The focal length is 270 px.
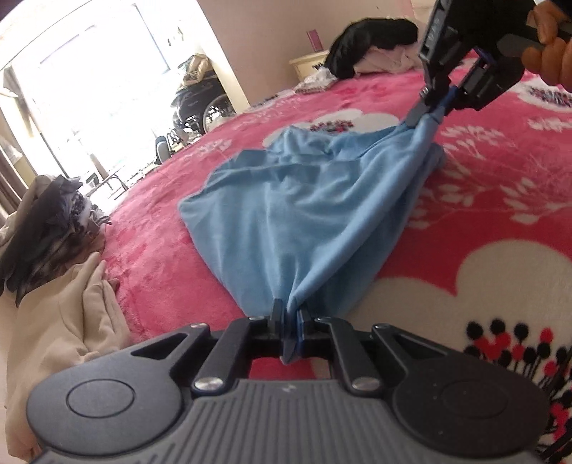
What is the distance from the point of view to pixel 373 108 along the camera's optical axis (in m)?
0.41

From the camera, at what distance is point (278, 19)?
1.40 metres

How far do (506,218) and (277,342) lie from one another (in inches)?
7.35

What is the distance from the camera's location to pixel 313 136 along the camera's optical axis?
12.76 inches

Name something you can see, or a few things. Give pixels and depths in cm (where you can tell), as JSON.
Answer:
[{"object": "pink floral blanket", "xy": [482, 199], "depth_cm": 17.4}, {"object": "cream garment", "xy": [60, 310]}, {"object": "light blue garment", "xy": [304, 211], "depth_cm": 20.3}]

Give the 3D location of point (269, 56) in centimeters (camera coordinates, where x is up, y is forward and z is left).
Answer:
(128.9, 151.5, 13.8)

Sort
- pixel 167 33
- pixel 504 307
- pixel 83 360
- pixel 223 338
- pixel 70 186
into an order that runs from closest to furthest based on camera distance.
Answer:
pixel 223 338
pixel 504 307
pixel 83 360
pixel 70 186
pixel 167 33

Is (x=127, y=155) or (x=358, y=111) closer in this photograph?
(x=358, y=111)

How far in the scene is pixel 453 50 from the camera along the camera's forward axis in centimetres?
13.2

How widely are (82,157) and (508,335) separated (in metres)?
3.47

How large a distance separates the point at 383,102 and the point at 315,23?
1.69 meters

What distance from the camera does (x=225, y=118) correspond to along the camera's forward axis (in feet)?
5.94

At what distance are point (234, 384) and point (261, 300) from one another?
0.393ft

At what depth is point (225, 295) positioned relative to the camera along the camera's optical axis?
0.21m

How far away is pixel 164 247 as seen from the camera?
32.3 centimetres

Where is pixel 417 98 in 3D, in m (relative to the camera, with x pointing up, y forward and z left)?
(0.261, 0.390, -0.231)

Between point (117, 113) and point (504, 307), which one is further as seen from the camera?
point (117, 113)

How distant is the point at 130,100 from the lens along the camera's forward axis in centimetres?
250.3
